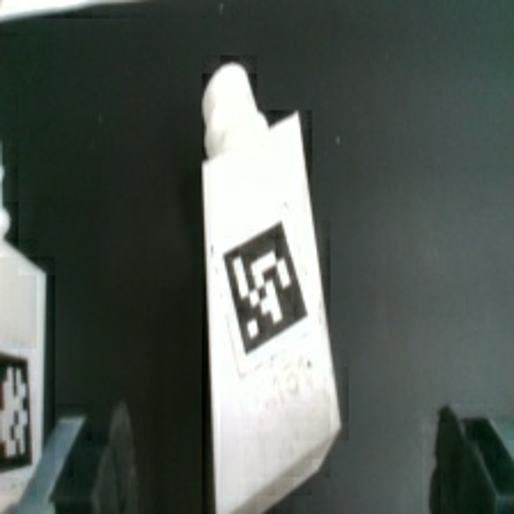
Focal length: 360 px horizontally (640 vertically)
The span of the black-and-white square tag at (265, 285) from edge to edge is 19 millimetres.
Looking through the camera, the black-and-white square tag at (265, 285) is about 106 millimetres away.
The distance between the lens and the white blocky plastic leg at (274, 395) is 98 millimetres.
